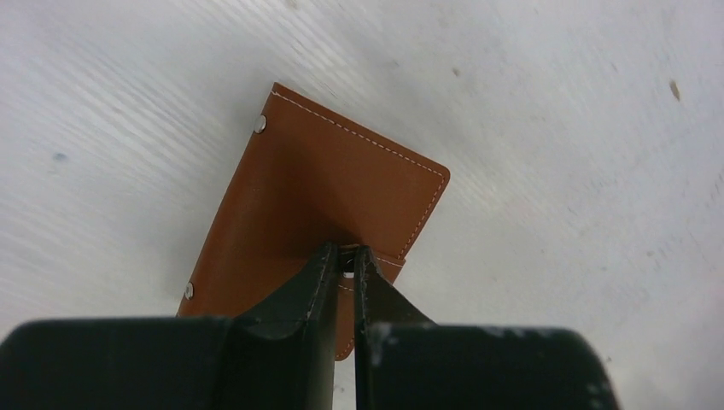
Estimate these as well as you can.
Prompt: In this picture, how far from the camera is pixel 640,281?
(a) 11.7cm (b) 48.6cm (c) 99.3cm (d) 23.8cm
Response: d

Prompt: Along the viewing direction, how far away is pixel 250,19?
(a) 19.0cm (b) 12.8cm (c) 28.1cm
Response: b

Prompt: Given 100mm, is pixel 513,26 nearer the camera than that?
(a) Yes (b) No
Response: b

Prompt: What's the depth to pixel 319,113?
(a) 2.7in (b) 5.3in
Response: b

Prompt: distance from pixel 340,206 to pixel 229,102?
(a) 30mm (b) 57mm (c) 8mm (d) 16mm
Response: b

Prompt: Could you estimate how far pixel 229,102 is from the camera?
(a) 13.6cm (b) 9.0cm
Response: a

